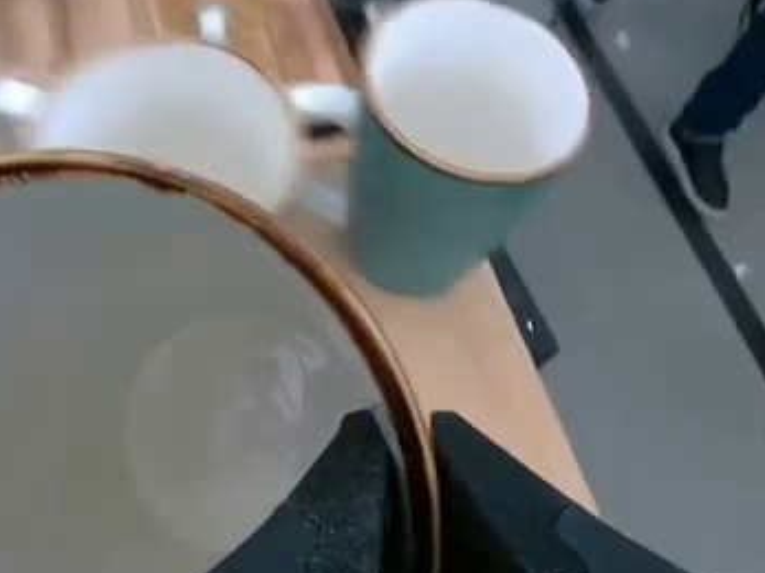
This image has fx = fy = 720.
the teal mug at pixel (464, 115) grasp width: 11.8 centimeters
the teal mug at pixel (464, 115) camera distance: 29.0 centimeters
